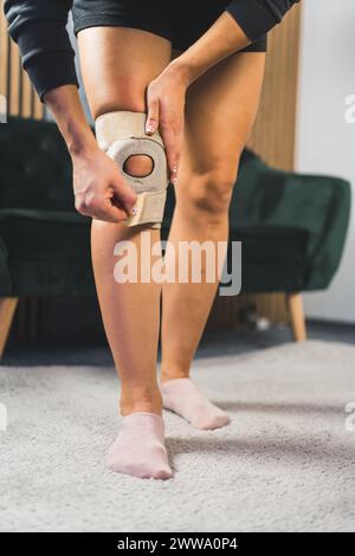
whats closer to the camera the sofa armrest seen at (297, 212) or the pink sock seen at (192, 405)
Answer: The pink sock.
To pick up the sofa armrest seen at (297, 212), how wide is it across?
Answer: 19.0 centimeters.
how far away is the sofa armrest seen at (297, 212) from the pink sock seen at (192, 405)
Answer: 135.9 centimeters.
